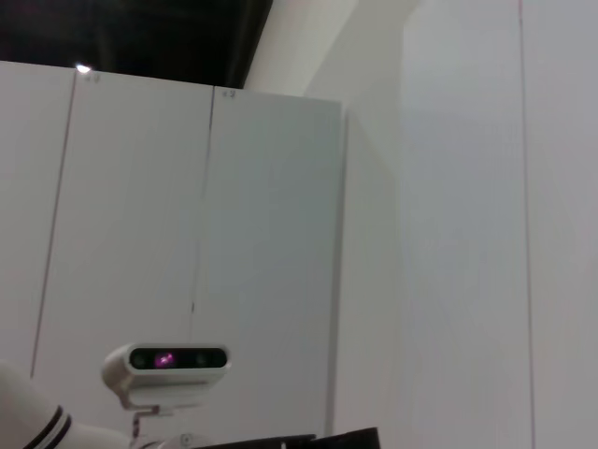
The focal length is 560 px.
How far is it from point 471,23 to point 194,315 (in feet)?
3.023

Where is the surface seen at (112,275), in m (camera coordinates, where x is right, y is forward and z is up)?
(-0.475, 1.403, -0.120)

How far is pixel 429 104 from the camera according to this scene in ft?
3.363

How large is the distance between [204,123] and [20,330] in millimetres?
673

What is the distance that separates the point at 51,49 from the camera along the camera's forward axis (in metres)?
3.970

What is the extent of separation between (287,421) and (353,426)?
0.671 ft

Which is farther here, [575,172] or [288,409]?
[288,409]

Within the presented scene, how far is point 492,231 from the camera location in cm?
81.0

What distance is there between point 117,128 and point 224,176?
295mm

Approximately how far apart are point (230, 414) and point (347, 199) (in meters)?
0.612

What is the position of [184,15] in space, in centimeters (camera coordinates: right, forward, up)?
(-75.9, 358.7, 132.9)

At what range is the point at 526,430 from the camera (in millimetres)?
710

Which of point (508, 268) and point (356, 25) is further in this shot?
point (356, 25)

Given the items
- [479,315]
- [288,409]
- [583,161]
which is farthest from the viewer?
[288,409]

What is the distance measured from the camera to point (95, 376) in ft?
4.464

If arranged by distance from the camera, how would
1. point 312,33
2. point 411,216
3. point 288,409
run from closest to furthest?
point 411,216 < point 288,409 < point 312,33

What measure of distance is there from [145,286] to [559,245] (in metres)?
1.019

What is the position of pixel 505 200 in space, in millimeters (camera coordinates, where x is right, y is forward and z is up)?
(277, 788, 36)

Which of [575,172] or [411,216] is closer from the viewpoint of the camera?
[575,172]

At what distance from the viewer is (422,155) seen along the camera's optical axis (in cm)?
103.6

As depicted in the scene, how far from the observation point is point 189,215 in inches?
57.15

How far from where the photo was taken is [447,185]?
94.2 centimetres

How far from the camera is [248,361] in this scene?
1420 mm
